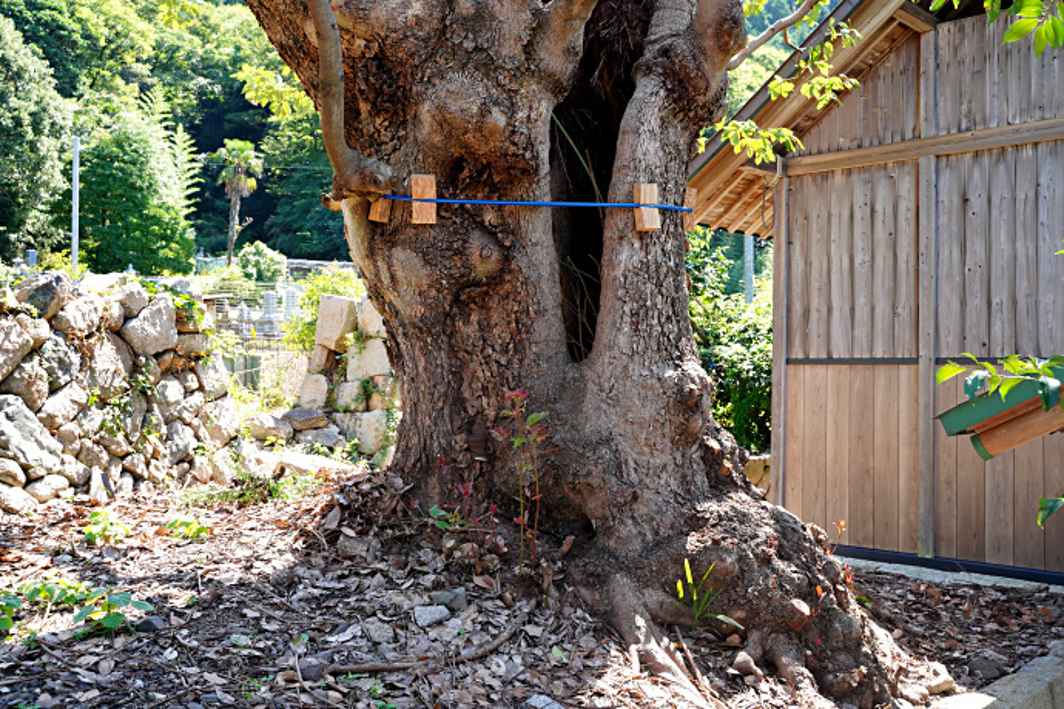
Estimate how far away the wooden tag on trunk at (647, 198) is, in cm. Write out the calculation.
Edge pixels: (644, 183), (648, 231)
True size ≈ 23.1 cm
Apparent size = √((648 − 644)² + (231 − 183)²) = 48 px
Focal length ≈ 820 px
Distance = focal length × true size / apparent size = 820 × 23.1 / 48 = 394.6 cm
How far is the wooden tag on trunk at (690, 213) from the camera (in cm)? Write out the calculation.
Edge pixels: (690, 186), (689, 233)
True size ≈ 25.0 cm
Apparent size = √((690 − 689)² + (233 − 186)²) = 47 px
Distance = focal length × true size / apparent size = 820 × 25.0 / 47 = 436.2 cm
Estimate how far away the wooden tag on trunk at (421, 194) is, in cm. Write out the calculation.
Edge pixels: (423, 174), (424, 224)
True size ≈ 22.2 cm
Apparent size = √((424 − 423)² + (224 − 174)²) = 50 px
Distance = focal length × true size / apparent size = 820 × 22.2 / 50 = 364.1 cm
